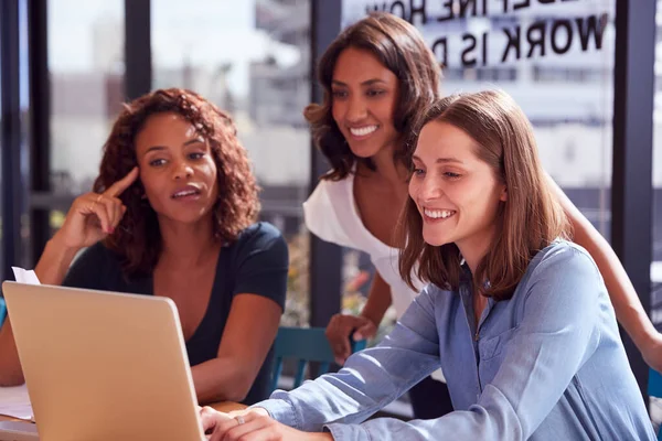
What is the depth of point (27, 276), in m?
1.62
